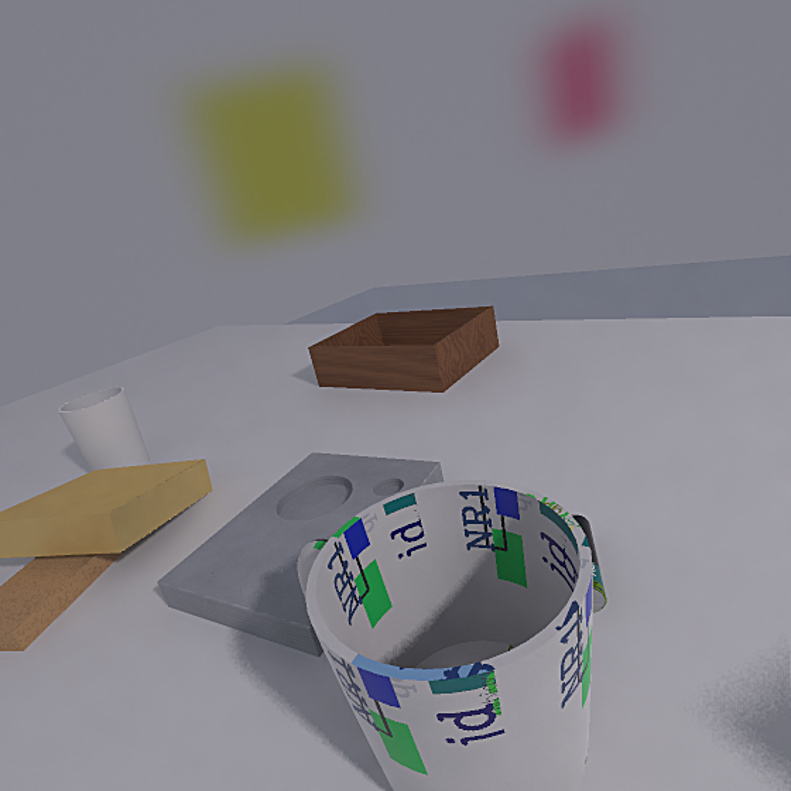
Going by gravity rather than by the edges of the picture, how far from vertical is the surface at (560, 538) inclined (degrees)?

4

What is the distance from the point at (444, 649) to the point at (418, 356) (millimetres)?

303

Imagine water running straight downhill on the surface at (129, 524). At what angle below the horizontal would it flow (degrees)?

90

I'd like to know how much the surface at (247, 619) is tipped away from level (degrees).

90

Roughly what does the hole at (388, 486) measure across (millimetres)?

19

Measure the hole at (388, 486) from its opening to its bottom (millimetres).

5

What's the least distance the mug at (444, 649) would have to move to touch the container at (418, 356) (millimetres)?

280

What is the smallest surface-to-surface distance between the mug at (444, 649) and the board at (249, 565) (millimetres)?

12

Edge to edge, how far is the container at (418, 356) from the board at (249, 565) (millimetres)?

146

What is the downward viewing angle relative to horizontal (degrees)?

21

